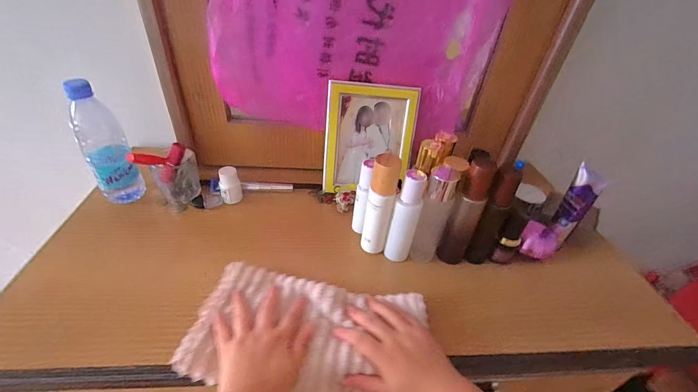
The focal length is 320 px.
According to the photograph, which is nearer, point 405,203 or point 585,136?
point 405,203

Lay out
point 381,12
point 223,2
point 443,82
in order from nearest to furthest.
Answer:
point 223,2, point 381,12, point 443,82

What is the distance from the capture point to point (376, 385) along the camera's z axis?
376 mm

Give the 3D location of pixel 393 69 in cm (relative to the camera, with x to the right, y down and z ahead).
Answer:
(8.2, -23.0, 58.0)

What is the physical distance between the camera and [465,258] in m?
0.550

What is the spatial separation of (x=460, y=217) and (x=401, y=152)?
191 millimetres

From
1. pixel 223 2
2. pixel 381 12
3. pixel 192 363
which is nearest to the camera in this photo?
pixel 192 363

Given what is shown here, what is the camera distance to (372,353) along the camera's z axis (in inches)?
15.17

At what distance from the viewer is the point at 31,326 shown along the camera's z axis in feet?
1.313

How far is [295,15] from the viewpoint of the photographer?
0.508 m

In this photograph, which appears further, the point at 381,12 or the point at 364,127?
the point at 364,127

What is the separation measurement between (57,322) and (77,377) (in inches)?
3.90

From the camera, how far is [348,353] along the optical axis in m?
0.385

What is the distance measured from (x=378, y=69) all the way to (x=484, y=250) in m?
0.372

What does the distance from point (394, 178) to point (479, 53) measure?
1.002ft

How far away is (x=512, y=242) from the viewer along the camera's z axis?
51.8cm

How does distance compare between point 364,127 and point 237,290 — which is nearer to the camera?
point 237,290

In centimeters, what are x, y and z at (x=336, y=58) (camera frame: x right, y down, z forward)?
(-2.2, -24.3, 56.3)

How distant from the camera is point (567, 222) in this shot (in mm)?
537

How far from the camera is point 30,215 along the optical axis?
123.0cm

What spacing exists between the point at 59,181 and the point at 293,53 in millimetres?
1385

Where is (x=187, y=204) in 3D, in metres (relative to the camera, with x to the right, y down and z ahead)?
(-0.300, 0.015, 0.592)

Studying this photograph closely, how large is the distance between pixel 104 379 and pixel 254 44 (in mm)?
491
